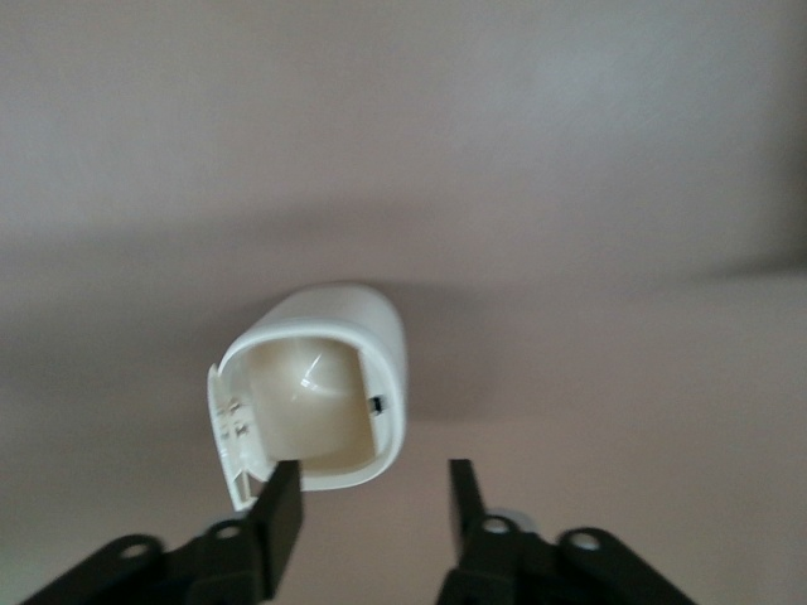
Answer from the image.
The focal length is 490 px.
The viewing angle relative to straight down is 18°.
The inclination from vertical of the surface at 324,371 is 80°.
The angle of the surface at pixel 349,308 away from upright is 3°.
